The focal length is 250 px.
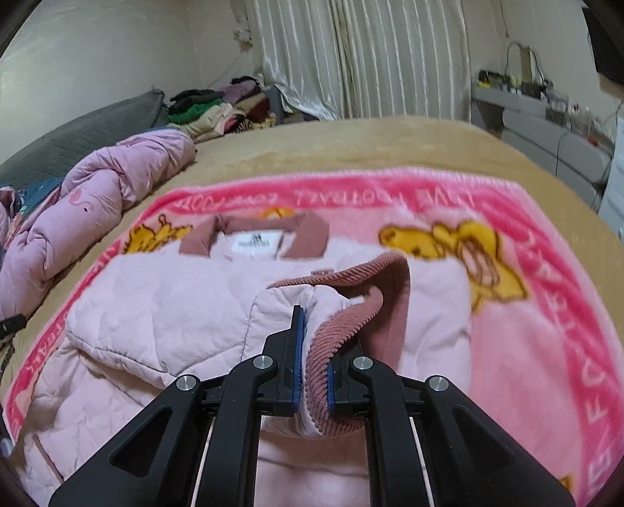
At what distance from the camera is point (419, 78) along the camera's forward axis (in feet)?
5.866

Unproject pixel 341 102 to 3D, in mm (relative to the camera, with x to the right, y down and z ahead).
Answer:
(285, -1446, 2031)

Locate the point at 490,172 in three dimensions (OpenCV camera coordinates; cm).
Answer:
(46.9, -21.4, 50.0)

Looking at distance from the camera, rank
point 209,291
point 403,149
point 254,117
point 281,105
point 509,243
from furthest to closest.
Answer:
point 281,105, point 254,117, point 403,149, point 509,243, point 209,291

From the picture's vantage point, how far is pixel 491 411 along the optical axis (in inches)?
5.44

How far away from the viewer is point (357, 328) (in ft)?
0.334

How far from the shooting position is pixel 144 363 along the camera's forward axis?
0.130 m

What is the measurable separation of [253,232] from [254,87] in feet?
7.466

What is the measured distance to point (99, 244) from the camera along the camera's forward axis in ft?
1.942

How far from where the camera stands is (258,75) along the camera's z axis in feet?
6.697

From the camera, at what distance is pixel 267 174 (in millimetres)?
696

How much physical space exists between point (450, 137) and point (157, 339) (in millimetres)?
1054

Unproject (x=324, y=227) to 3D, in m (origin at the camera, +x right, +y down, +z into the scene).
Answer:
(0.018, -0.035, 0.336)

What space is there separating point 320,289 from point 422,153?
0.697m

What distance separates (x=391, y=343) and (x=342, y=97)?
8.022 feet

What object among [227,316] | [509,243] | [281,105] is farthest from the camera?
[281,105]

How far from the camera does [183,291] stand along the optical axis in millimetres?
188

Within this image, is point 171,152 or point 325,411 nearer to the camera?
point 325,411

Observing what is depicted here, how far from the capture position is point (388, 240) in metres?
0.352

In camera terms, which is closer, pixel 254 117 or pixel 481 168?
pixel 481 168

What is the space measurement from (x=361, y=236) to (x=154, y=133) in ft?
3.379

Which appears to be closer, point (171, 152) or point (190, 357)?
point (190, 357)

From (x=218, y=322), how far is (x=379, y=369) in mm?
115
